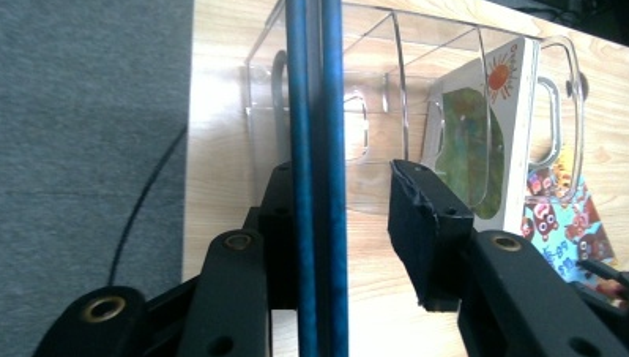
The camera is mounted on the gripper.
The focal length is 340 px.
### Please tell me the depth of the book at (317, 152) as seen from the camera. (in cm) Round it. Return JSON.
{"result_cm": 8}

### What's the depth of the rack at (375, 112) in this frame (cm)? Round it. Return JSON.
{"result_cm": 38}

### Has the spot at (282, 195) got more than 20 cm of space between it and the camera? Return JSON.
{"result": false}

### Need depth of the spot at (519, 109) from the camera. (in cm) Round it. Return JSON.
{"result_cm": 27}

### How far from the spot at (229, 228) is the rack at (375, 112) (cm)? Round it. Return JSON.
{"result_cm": 20}

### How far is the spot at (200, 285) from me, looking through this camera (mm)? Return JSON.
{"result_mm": 62}

